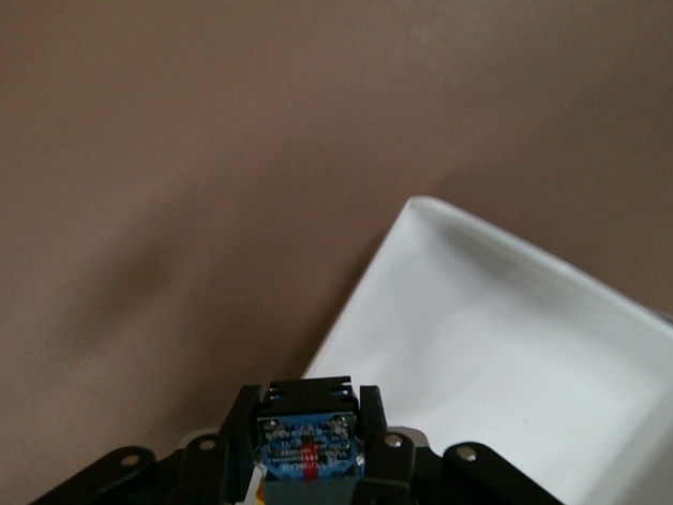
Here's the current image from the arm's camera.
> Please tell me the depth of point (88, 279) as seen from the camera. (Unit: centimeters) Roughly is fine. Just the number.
32
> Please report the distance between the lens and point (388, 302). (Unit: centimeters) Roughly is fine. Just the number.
24
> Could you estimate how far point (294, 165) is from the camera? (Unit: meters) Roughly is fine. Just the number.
0.31
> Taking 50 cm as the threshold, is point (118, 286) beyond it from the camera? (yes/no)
no
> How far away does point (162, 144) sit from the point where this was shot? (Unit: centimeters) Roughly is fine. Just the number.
31
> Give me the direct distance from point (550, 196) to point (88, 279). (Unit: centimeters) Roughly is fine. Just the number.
36
